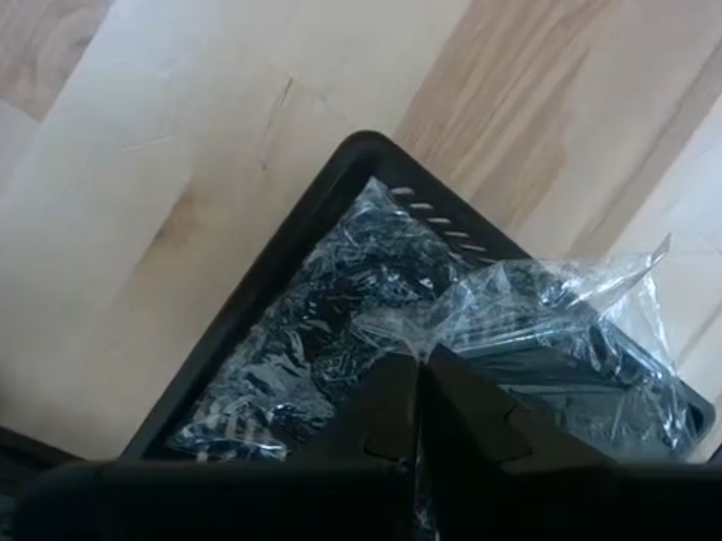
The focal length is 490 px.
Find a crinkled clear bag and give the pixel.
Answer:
(525, 325)

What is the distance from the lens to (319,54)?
6.19 inches

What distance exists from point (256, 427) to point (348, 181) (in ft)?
0.243

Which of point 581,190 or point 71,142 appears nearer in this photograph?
point 71,142

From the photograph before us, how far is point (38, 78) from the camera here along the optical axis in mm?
144

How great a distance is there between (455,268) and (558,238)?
8.0 centimetres

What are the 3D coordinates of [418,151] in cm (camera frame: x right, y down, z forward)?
(2.1, -4.2, 17.1)

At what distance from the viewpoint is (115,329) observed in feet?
0.545

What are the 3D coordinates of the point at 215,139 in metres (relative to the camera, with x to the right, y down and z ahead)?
(-0.046, -0.042, 0.158)

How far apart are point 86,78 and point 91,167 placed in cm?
2.6

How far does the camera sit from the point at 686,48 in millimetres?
181

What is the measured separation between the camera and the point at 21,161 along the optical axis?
0.149 meters

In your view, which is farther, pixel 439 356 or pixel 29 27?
pixel 29 27

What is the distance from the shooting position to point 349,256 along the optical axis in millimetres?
130

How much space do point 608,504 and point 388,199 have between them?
0.316ft

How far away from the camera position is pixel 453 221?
12.7 cm

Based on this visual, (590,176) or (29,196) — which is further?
(590,176)

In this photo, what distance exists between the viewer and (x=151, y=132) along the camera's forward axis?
154 mm
